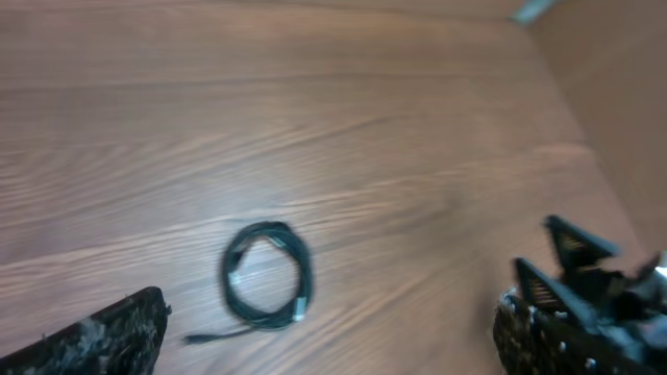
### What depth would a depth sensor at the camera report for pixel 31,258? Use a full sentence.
The z-distance from the camera to pixel 31,258 is 355 millimetres.

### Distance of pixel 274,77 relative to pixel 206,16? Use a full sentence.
Measured point to point, pixel 206,16 and pixel 274,77 are 147 millimetres apart.

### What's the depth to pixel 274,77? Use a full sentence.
In camera coordinates, pixel 274,77 has a depth of 559 millimetres.

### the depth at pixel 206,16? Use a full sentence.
Measured from the camera, pixel 206,16 is 548 millimetres away.

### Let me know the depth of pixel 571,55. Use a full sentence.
In camera coordinates, pixel 571,55 has a depth of 884 millimetres.

